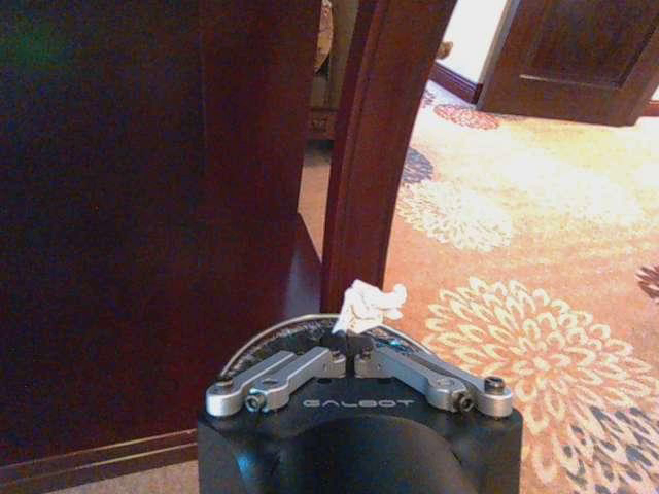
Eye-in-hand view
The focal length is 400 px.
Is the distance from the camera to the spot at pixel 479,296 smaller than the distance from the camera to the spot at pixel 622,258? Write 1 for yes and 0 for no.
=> 1
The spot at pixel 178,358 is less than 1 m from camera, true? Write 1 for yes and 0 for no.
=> 1
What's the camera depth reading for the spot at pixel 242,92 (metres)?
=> ~0.653 m.
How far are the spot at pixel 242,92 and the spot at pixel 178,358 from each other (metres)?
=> ~0.424 m.
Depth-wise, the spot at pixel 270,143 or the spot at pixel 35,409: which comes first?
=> The spot at pixel 35,409.
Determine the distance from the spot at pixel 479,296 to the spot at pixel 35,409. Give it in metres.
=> ~0.764 m.
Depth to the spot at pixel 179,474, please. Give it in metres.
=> ~0.503 m.
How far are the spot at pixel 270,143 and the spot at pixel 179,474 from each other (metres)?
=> ~0.528 m.
